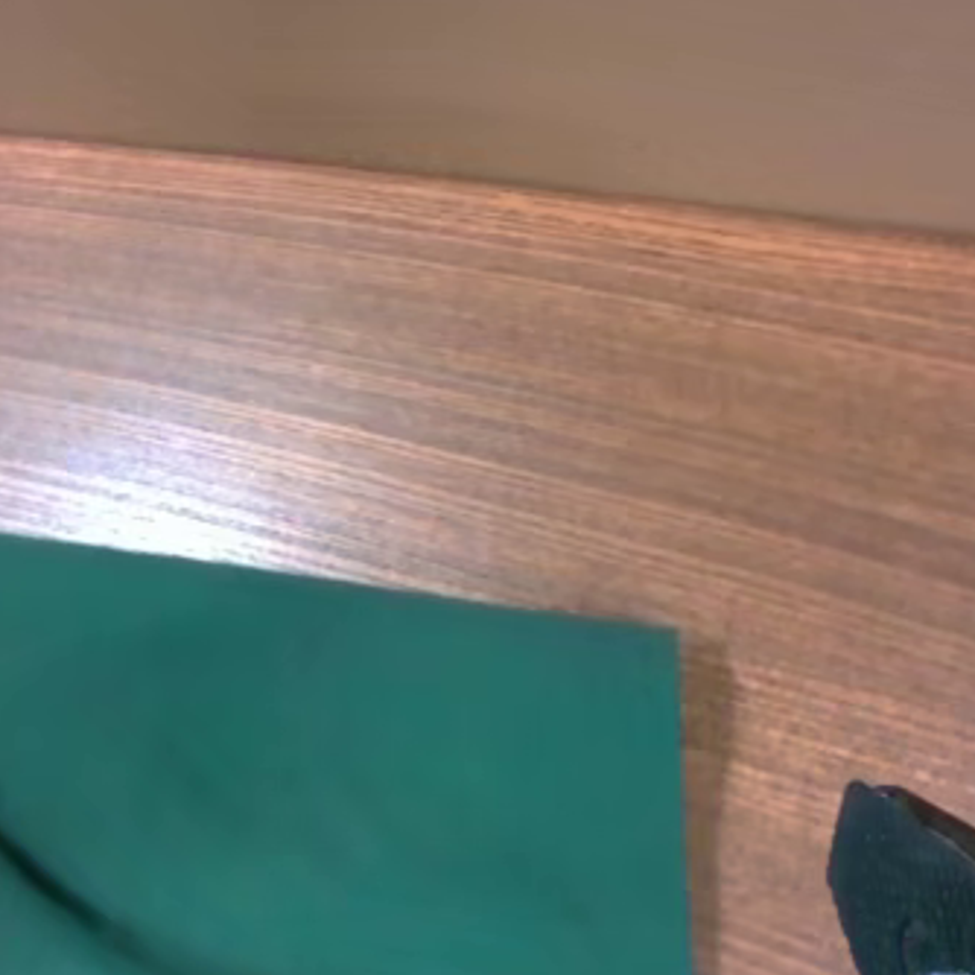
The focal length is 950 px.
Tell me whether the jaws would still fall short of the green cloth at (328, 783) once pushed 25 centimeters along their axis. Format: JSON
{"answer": false}
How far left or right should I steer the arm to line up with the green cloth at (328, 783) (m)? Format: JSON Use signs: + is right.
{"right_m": -0.032}
